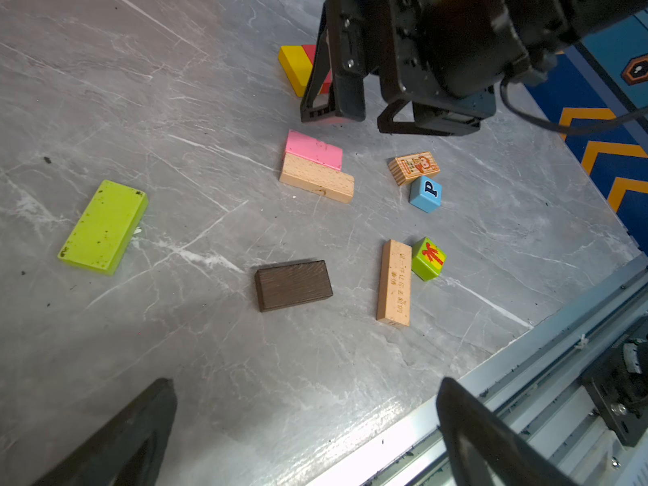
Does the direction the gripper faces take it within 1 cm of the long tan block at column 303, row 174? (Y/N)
N.
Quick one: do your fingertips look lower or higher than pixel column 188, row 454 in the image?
The fingertips are higher in the image.
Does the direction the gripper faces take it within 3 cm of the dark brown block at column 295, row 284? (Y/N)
N.
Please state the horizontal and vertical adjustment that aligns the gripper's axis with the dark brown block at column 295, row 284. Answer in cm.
It's 0.6 cm left and 4.2 cm down.
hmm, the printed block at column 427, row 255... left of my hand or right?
Confirmed: right.
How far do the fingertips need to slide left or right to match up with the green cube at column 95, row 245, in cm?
Should be 14.0 cm left.
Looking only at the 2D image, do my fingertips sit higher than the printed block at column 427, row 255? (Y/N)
N.
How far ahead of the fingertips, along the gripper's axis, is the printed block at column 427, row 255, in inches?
6.8 in ahead.
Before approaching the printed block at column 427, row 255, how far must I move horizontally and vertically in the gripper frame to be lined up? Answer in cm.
It's 12.3 cm right and 4.9 cm down in the gripper's frame.
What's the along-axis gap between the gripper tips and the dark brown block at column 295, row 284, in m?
Roughly 0.120 m ahead of the tips.
